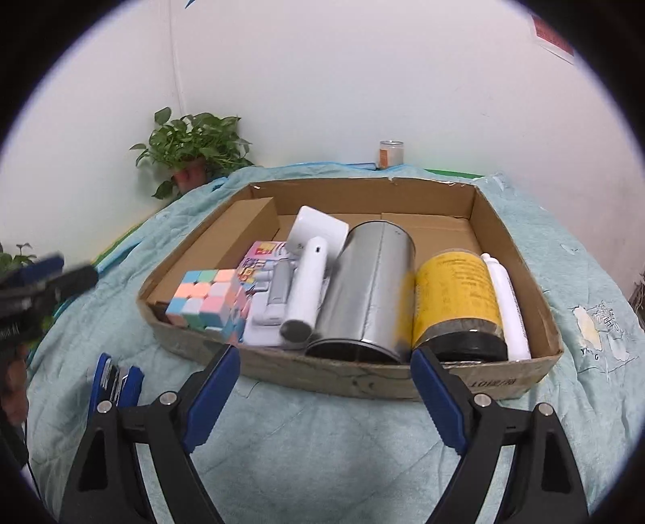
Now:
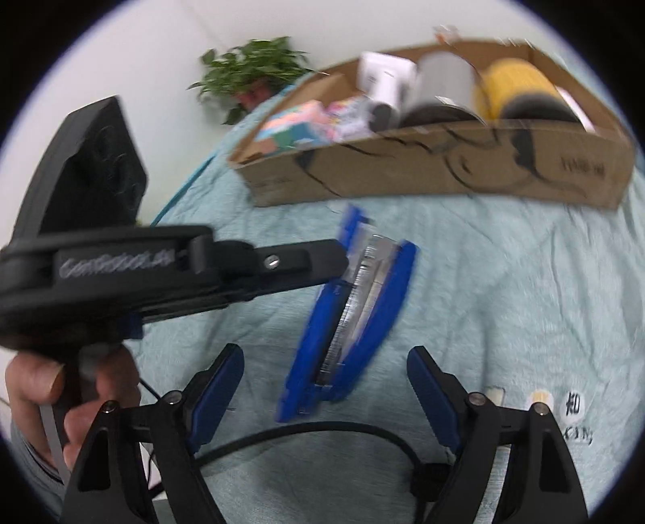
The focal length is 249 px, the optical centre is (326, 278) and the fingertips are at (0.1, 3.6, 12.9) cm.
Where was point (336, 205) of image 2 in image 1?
[241, 385]
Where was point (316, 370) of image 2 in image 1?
out of view
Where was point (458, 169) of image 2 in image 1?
[365, 388]
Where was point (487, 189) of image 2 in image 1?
[392, 398]
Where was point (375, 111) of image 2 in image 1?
[290, 324]
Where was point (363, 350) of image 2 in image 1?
out of view
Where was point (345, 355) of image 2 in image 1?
out of view
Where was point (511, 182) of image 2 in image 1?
[417, 396]
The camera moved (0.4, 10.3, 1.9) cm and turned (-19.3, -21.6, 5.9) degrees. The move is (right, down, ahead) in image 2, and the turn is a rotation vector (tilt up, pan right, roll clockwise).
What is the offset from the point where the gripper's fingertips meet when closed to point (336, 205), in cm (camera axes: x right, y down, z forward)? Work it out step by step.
Same point in image 1: (241, 385)
Lens distortion: too large to triangulate
Depth by eye ≈ 24.5 cm
Right of the camera ≈ 1.1 cm
Down from the camera ≈ -7.4 cm
Offset = (right, down, depth) − fingertips = (1.1, -7.4, 24.5) − (0.1, 3.6, 12.9) = (1.0, -11.0, 11.6) cm
Would the fingertips close on that exact spot? no
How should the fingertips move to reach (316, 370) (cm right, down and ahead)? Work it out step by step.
Same point in image 1: out of view, so can't triangulate
Depth by eye ≈ 13.3 cm
Right of the camera ≈ -0.6 cm
Down from the camera ≈ 5.1 cm
Offset = (right, down, depth) − fingertips = (-0.6, 5.1, 13.3) − (0.1, 3.6, 12.9) = (-0.7, 1.5, 0.4) cm
Would the fingertips close on that exact spot? maybe
